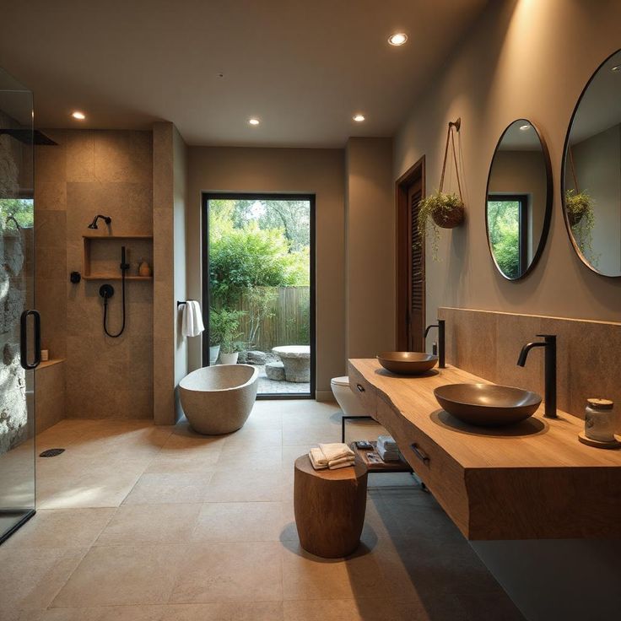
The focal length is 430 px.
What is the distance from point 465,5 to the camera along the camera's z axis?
7.82 ft

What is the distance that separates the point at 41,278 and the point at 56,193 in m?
0.85

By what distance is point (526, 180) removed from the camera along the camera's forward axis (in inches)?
76.4

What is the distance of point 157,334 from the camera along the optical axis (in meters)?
4.14

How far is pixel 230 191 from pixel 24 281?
266 centimetres

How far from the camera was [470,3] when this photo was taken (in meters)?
2.37

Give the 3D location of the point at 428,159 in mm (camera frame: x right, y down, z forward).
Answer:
(907, -1160, 3324)

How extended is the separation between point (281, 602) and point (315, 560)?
31 centimetres

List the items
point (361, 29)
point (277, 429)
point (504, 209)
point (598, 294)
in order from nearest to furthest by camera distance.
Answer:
point (598, 294) < point (504, 209) < point (361, 29) < point (277, 429)

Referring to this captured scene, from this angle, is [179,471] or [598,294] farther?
[179,471]

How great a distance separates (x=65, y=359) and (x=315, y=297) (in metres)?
2.66

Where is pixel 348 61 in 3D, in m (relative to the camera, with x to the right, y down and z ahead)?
(0.27, -1.73, 2.99)

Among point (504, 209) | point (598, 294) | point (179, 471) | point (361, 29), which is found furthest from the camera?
point (179, 471)

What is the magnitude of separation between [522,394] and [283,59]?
2.64 metres

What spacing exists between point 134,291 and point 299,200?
2061 mm

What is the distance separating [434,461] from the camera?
1.26m

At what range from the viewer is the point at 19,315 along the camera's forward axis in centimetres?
248

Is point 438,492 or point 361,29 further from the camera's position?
point 361,29

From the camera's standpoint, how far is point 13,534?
2307 mm

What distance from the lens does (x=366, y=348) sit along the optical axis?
4551 mm

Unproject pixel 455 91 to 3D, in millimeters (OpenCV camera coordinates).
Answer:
(935, -1415, 2789)

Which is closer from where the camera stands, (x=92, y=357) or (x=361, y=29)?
(x=361, y=29)

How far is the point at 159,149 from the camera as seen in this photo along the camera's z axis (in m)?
4.12
